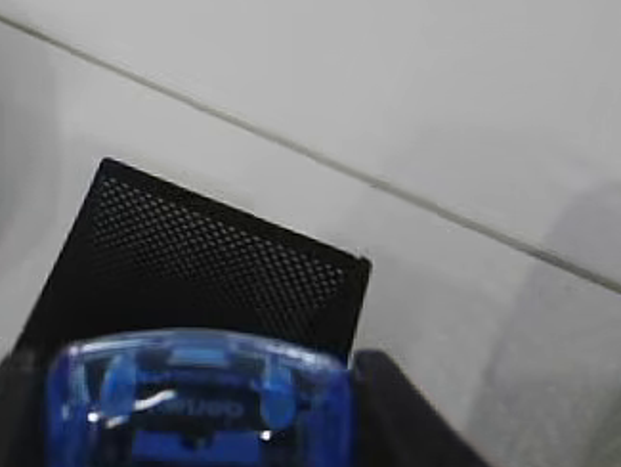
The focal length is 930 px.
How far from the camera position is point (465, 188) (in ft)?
1.251

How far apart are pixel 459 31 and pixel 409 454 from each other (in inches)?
13.59

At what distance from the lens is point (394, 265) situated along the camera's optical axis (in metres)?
0.358

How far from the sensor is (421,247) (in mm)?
364

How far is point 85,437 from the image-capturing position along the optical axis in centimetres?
10.0

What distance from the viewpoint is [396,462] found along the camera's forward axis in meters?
0.091

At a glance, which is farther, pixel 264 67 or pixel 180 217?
pixel 264 67

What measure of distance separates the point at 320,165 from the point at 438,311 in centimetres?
7.1

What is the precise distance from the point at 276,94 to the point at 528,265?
0.385 ft

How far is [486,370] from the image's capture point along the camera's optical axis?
34.9cm

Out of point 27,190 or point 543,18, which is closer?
point 27,190

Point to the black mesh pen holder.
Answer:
(203, 265)

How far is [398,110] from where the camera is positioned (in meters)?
0.390

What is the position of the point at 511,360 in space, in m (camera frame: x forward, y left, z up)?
(0.353, -0.071, -0.045)

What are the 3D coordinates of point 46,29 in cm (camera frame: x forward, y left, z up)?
(36.4, 10.6, 8.2)

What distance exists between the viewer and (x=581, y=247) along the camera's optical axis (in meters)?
0.382

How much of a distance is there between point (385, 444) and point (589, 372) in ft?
0.926

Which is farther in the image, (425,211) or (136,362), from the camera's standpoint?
(425,211)
